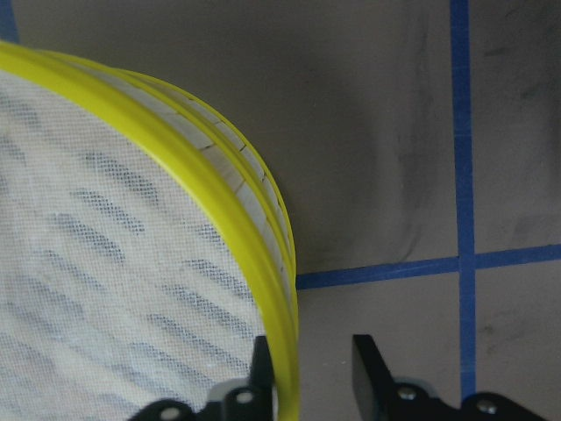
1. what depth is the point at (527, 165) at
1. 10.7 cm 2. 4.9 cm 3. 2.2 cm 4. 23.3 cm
4
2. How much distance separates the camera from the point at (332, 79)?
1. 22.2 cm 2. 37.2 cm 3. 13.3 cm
1
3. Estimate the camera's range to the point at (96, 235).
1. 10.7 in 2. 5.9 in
2
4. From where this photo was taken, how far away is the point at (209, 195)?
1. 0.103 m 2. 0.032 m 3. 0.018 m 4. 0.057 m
1
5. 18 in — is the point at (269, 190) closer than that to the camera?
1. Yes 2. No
1
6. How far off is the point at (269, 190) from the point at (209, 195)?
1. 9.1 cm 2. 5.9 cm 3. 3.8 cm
1
